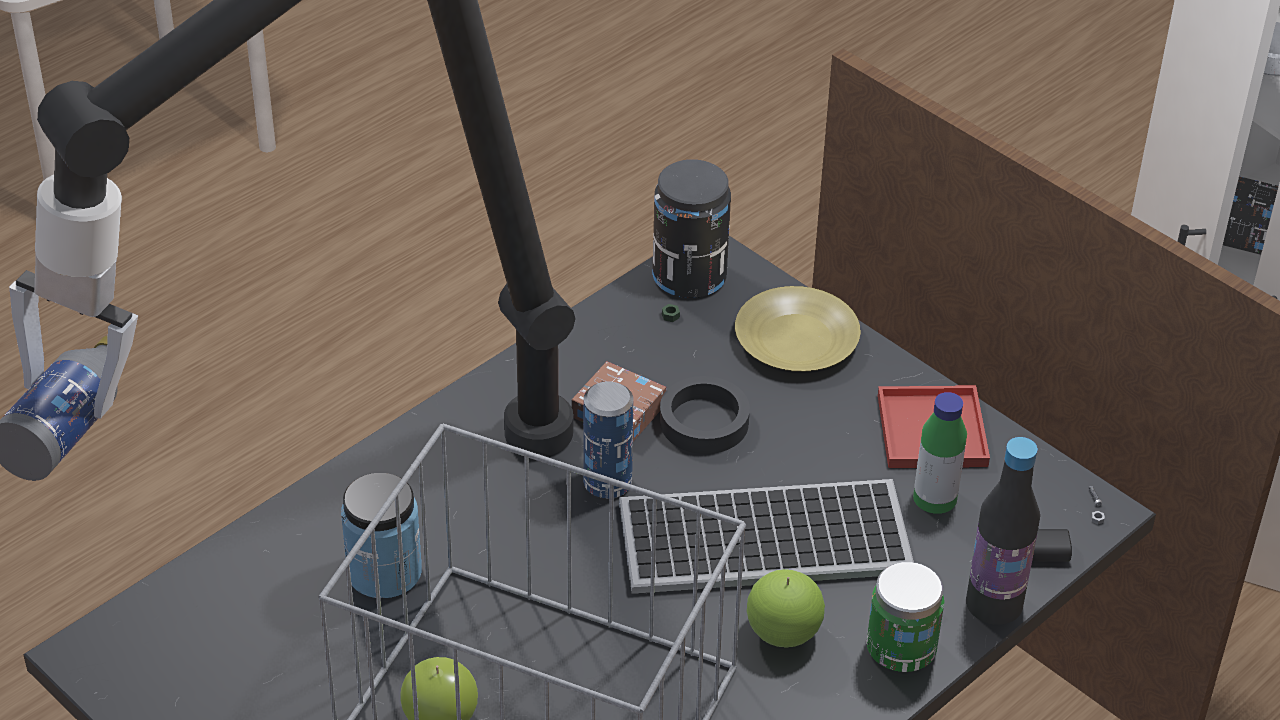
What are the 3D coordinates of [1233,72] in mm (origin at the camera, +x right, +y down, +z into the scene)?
(746, -361, 3008)

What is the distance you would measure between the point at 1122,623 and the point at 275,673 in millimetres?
1212

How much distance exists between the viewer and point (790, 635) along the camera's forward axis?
7.935 feet

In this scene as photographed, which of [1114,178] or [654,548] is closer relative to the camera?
[654,548]

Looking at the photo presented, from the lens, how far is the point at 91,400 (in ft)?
7.375

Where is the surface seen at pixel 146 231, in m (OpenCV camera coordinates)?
(-0.809, -0.211, 3.921)

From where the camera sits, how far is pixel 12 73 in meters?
4.229

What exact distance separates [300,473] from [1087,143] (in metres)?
1.509

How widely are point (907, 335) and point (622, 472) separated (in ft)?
2.284

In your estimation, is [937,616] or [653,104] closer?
[937,616]

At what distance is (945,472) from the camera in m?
2.557

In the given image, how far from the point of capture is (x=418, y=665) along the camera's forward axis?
7.726 ft

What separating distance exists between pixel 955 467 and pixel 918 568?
0.182 m

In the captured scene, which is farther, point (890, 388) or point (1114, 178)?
point (1114, 178)

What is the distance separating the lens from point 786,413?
2.710 m

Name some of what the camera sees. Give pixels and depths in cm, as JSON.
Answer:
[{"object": "nut", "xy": [669, 310], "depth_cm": 282.9}, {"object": "plate", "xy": [797, 328], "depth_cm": 280.9}]

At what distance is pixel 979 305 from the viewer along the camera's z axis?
3.014m

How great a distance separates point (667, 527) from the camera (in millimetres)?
2561
